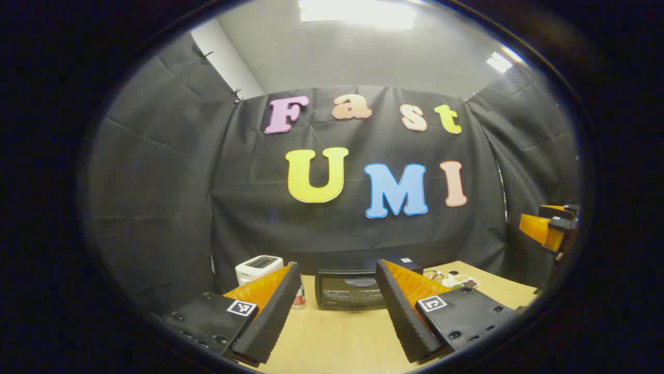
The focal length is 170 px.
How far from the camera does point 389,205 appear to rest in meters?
0.856

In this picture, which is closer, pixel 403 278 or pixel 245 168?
pixel 403 278

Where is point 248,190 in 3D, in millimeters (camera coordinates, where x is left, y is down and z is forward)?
(505, 3, 917)

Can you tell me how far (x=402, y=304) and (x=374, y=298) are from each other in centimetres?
54.2

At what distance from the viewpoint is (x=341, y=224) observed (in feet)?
2.810

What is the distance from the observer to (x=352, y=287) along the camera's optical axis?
0.459m

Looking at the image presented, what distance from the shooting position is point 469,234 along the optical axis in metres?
0.767

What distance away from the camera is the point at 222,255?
0.838 m

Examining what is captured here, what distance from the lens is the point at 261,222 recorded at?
0.880 metres

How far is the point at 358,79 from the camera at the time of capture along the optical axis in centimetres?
170.1

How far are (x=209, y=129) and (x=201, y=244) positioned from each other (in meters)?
0.871

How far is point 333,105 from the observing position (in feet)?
3.447

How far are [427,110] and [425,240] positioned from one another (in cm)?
105.9

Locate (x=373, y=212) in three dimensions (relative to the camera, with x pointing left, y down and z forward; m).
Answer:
(-0.220, 0.131, 0.852)

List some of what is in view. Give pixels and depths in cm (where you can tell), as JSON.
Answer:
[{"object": "small bottle", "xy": [298, 299]}, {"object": "white divided dish", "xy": [459, 281]}, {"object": "white toaster", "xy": [258, 268], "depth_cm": 53.9}, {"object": "electric oven", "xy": [349, 290], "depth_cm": 46.2}, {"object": "desk", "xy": [337, 337]}]

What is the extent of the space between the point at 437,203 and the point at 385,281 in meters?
0.929

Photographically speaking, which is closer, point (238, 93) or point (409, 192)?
point (409, 192)

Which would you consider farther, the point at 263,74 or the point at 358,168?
the point at 263,74
